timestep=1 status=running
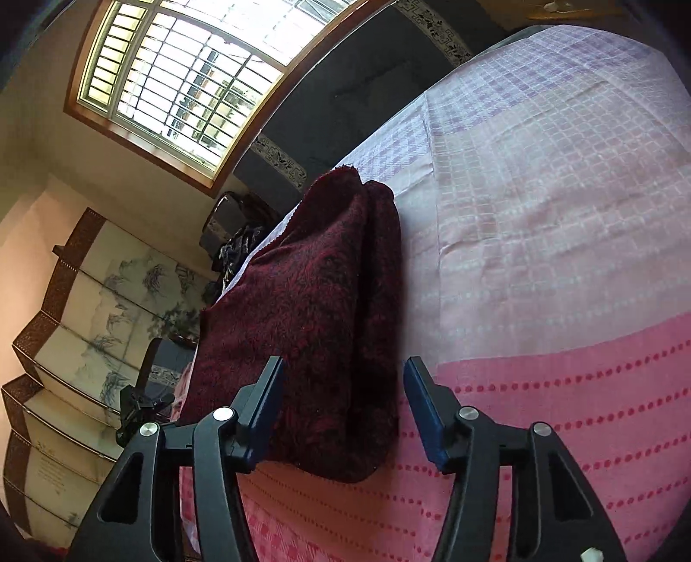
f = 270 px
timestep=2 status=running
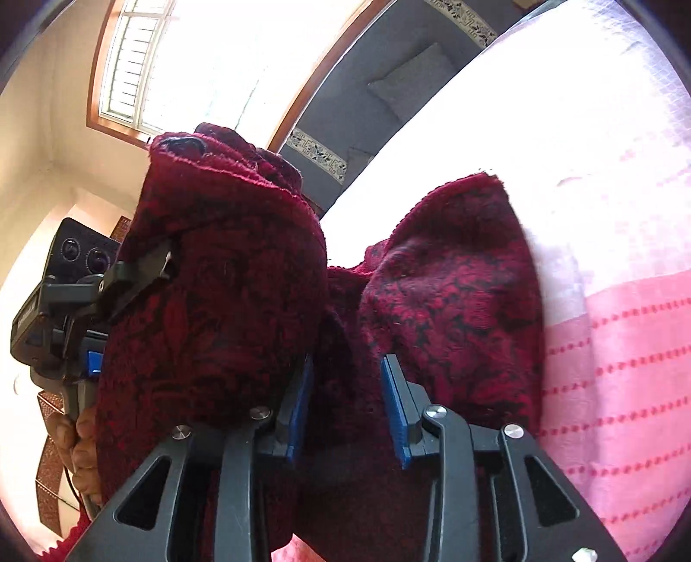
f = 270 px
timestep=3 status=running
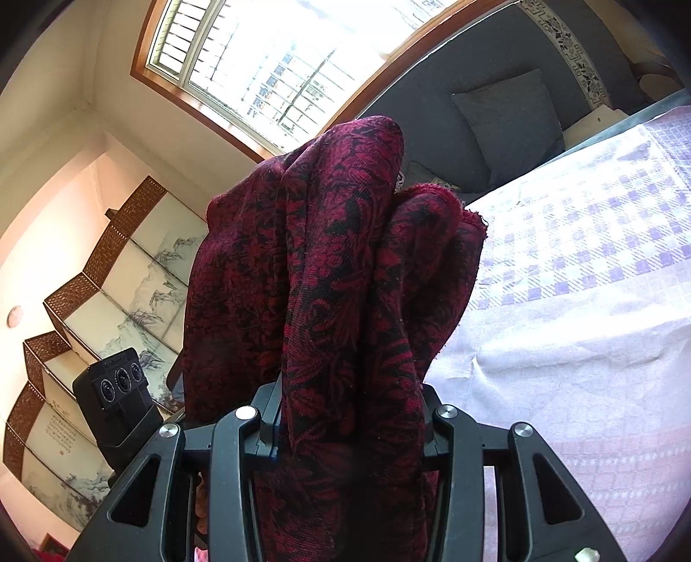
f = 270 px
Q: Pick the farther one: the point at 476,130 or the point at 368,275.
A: the point at 476,130
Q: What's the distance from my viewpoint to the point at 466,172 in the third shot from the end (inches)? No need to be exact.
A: 8 inches
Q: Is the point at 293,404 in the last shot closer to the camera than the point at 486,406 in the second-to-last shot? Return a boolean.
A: true
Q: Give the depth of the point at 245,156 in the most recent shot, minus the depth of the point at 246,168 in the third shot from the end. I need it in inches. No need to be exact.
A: 11 inches
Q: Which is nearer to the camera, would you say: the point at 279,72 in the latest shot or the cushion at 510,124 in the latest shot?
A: the cushion at 510,124 in the latest shot
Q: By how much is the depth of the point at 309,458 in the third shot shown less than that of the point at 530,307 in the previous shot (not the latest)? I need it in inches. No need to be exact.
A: 1 inch
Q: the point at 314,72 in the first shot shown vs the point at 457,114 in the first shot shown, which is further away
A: the point at 314,72 in the first shot shown
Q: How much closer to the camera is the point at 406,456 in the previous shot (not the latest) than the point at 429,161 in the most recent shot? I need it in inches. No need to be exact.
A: 38 inches
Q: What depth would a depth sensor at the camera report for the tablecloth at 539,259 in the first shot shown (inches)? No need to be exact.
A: 5 inches
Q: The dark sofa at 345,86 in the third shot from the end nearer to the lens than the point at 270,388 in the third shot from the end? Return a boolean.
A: false
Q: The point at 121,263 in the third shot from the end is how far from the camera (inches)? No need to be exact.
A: 67 inches
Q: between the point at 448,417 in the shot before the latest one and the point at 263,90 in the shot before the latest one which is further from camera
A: the point at 263,90 in the shot before the latest one
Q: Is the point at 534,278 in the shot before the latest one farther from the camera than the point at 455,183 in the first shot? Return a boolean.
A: false
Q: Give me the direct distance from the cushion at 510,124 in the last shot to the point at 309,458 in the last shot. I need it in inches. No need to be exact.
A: 42 inches
